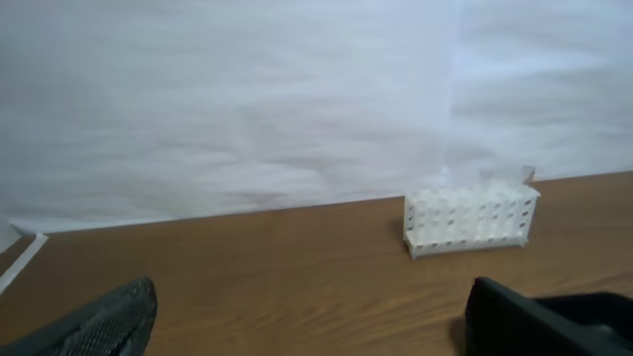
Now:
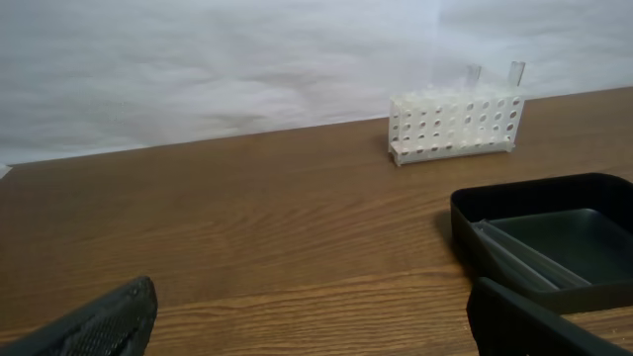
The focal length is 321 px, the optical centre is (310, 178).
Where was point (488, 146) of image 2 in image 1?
[501, 241]
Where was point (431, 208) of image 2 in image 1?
[446, 313]
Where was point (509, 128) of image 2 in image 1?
[522, 225]
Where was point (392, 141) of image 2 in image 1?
[407, 231]
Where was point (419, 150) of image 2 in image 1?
[434, 244]
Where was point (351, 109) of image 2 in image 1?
[367, 188]
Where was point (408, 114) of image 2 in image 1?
[423, 213]
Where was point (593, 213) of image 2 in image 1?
[607, 331]
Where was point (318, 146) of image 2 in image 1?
[336, 229]
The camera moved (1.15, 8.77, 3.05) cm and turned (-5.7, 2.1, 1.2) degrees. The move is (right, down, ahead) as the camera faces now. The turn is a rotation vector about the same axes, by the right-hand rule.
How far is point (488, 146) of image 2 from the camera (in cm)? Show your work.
In image 1: (501, 241)
Lens distortion: small
Without the rotation = (501, 241) rotated by (5.7, -2.1, -1.2) degrees = (484, 204)
Disparity in y = 204 - 146 = 58 px
Pixels from centre = 204 - 178 = 26 px
Depth = (focal length * move down - pixels from centre * move ahead) / disparity = (321 * 8.77 - 26 * 3.05) / 58 = (2815.17 - 79.3) / 58 = 2735.87 / 58 = 47.2 cm
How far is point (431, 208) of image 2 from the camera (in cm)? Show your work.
In image 1: (446, 313)
Lens distortion: small
Without the rotation = (446, 313) rotated by (5.7, -2.1, -1.2) degrees = (430, 273)
Disparity in y = 273 - 208 = 65 px
Pixels from centre = 273 - 178 = 95 px
Depth = (focal length * move down - pixels from centre * move ahead) / disparity = (321 * 8.77 - 95 * 3.05) / 65 = (2815.17 - 289.75) / 65 = 2525.42 / 65 = 38.9 cm
